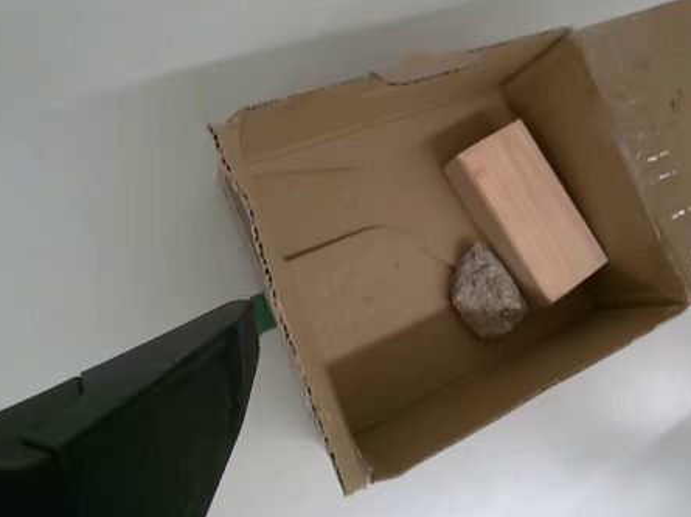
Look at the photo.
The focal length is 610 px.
**What is the 3D position of the rock relative to the camera, given as x, y, z in mm with axes x right, y down, z forward?**
(48, 50, 431)

